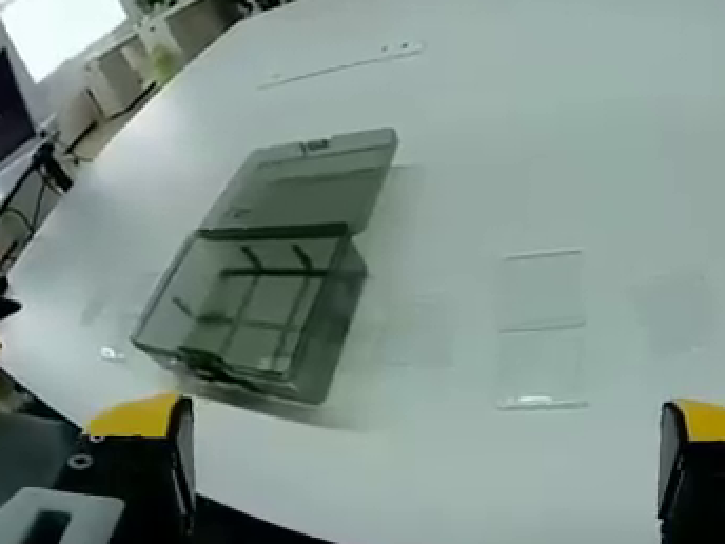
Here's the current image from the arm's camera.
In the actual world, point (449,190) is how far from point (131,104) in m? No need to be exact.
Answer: The distance is about 4.79 meters.
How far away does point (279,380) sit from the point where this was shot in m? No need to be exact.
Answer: Approximately 0.24 meters.
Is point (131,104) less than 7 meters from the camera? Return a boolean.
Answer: true
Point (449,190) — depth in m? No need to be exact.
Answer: Maybe 0.35 meters.
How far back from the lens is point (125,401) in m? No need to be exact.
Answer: It's about 0.34 meters away.
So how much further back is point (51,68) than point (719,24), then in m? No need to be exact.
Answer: 3.12 meters more distance.
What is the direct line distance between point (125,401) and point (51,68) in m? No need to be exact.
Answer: The distance is about 4.91 meters.
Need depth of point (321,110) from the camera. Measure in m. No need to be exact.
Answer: Its depth is about 0.54 meters.
